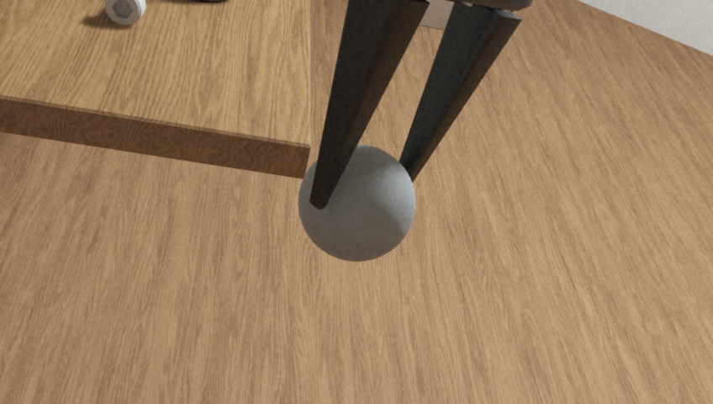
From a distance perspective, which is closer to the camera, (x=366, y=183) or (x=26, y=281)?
(x=366, y=183)

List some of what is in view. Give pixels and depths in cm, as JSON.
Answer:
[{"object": "ball", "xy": [361, 207], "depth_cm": 46.3}]

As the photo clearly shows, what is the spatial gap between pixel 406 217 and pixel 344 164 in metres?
0.044

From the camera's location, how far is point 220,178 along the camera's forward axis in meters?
2.102

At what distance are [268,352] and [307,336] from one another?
3.32 inches

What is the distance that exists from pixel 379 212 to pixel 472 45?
91mm

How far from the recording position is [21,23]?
819mm

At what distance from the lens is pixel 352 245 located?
1.546 ft

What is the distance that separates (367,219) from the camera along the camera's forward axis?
1.524ft

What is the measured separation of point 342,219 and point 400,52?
0.083m

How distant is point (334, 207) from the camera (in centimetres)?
46.5

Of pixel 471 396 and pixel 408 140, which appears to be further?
pixel 471 396

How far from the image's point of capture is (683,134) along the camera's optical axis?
2.791 meters

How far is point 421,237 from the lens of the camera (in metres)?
2.065

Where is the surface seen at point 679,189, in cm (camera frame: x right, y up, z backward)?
(79.2, 3.0, -249.3)

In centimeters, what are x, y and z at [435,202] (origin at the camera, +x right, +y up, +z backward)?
(17.0, -0.1, -219.7)

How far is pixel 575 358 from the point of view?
1.825 metres

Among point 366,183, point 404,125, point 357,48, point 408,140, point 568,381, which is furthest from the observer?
point 404,125
